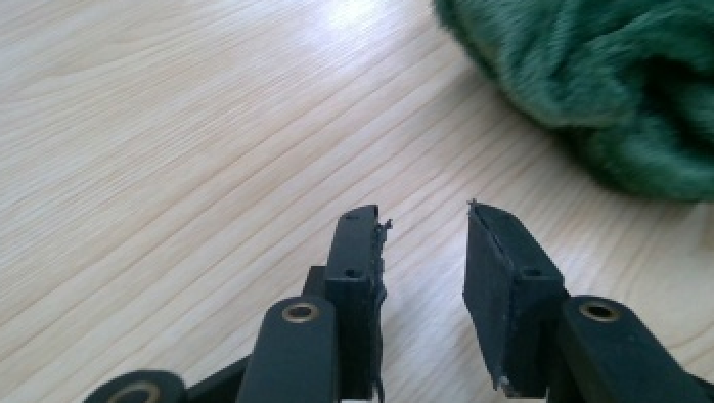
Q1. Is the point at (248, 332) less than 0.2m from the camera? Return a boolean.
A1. true

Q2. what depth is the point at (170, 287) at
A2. ~0.142m

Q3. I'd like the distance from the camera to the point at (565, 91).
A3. ~0.123m

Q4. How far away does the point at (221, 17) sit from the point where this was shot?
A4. ~0.214m

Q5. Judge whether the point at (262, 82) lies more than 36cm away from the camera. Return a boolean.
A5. false

